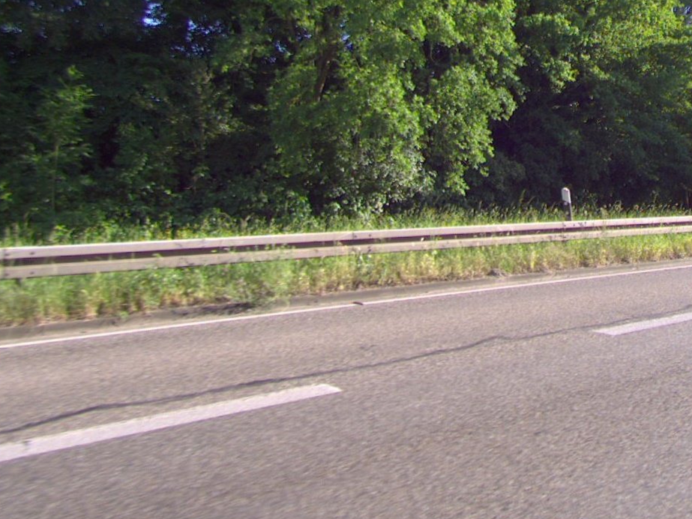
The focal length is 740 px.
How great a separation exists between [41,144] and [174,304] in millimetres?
15186

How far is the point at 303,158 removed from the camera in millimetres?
19542

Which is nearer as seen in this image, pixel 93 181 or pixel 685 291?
pixel 685 291

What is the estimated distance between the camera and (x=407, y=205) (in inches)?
876

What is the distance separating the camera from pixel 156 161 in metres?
20.5

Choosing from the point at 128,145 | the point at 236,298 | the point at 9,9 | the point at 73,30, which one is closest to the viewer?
the point at 236,298

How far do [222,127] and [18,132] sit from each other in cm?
521

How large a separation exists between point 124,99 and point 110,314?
15257mm

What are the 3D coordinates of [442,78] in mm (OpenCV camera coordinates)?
(2608, -4730, 19820)

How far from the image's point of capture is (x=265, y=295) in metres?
9.09

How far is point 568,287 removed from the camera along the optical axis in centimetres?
986

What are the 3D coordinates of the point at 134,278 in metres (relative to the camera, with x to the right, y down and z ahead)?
(-2.28, 0.17, 8.90)

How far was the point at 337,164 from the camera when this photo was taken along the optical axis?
2083 cm

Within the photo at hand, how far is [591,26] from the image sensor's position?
2687cm

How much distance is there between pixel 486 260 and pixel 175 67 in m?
15.9

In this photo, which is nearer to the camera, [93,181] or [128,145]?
[93,181]

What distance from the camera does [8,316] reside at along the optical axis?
26.7 ft

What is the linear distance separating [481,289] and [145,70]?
16.0 meters

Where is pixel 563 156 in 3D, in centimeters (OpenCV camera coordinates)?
(834, -377, 2759)

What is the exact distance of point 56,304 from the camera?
27.4 ft

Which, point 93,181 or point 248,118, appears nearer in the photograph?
point 93,181

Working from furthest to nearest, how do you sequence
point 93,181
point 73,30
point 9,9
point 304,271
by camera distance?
point 73,30 → point 9,9 → point 93,181 → point 304,271

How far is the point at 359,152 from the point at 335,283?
9.96 m
